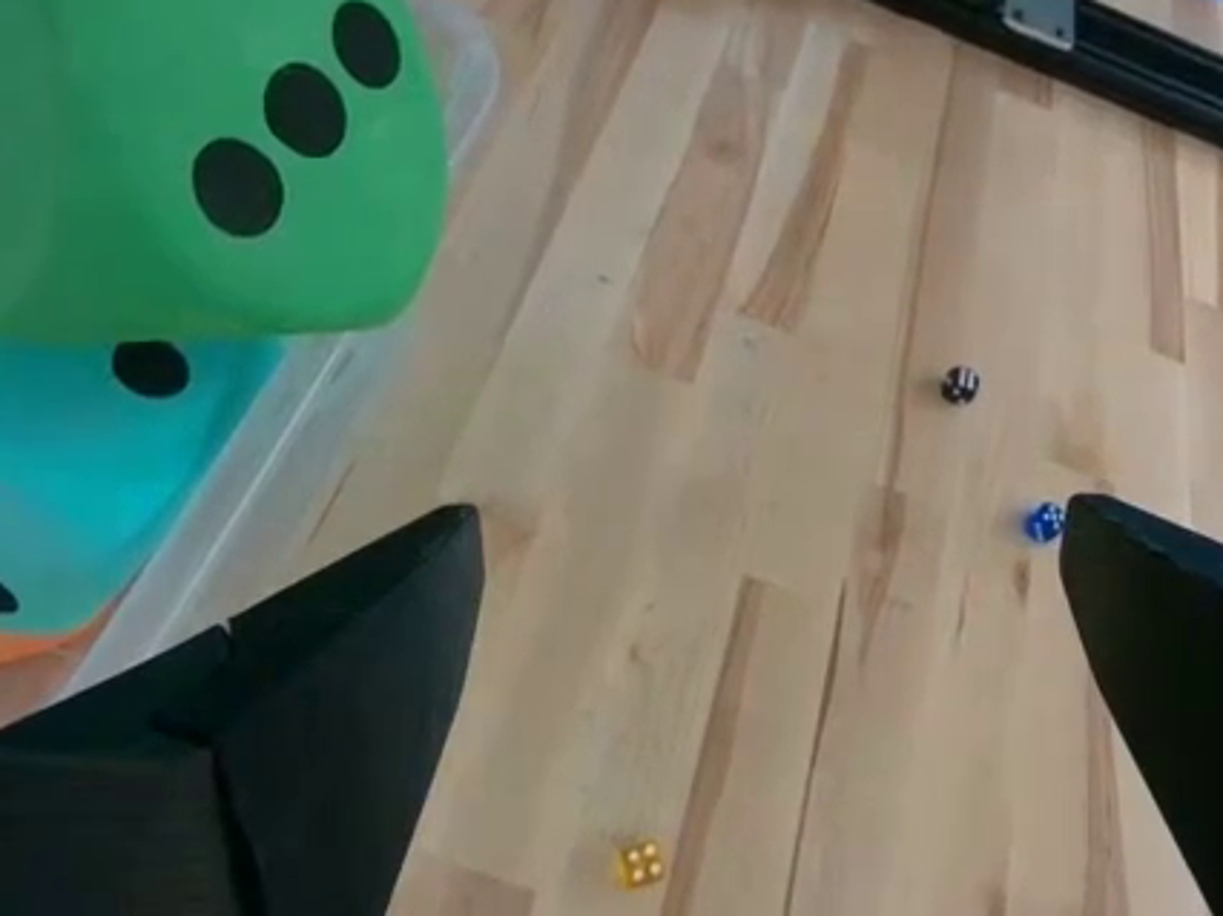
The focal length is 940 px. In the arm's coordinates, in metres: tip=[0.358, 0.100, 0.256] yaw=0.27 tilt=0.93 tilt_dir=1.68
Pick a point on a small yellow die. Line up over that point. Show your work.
Small yellow die: pixel (638, 860)
Spot straight below the gripper: (578, 835)
Offset right in the image ≈ 0.022 m
Offset up in the image ≈ -0.008 m
Image right, in the arm's axes = (cos(yaw), sin(yaw)) = (cos(0.27), sin(0.27)) = (0.964, 0.267)
Image up, in the arm's axes = (-sin(yaw), cos(yaw)) = (-0.267, 0.964)
Move = offset right × image right + offset up × image up = 0.022 × (0.964, 0.267) + (-0.008) × (-0.267, 0.964) = (0.023, -0.002) m
Target = tip + move = (0.358, 0.100) + (0.023, -0.002) = (0.381, 0.098) m
Distance to move = √(0.023² + (-0.002)²) = 0.023 m
Lined up already (within 0.02 m)? 0.023 ≥ 0.02, so no
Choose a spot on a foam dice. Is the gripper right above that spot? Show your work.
Foam dice: pixel (159, 113)
Spot straight below the gripper: (578, 835)
Offset right in the image ≈ -0.095 m
Offset up in the image ≈ 0.072 m
Image right, in the arm's axes = (cos(yaw), sin(yaw)) = (cos(0.27), sin(0.27)) = (0.964, 0.267)
Image up, in the arm's axes = (-sin(yaw), cos(yaw)) = (-0.267, 0.964)
Move = offset right × image right + offset up × image up = -0.095 × (0.964, 0.267) + 0.072 × (-0.267, 0.964) = (-0.111, 0.044) m
Target = tip + move = (0.358, 0.100) + (-0.111, 0.044) = (0.247, 0.144) m
Distance to move = √((-0.111)² + 0.044²) = 0.119 m
Lined up (within 0.02 m)? 0.119 ≥ 0.02, so no
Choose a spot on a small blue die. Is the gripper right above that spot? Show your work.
Small blue die: pixel (1034, 532)
Spot straight below the gripper: (578, 835)
Offset right in the image ≈ 0.206 m
Offset up in the image ≈ 0.136 m
Image right, in the arm's axes = (cos(yaw), sin(yaw)) = (cos(0.27), sin(0.27)) = (0.964, 0.267)
Image up, in the arm's axes = (-sin(yaw), cos(yaw)) = (-0.267, 0.964)
Move = offset right × image right + offset up × image up = 0.206 × (0.964, 0.267) + 0.136 × (-0.267, 0.964) = (0.162, 0.186) m
Target = tip + move = (0.358, 0.100) + (0.162, 0.186) = (0.520, 0.286) m
Distance to move = √(0.162² + 0.186²) = 0.247 m
Lined up (within 0.02 m)? 0.247 ≥ 0.02, so no
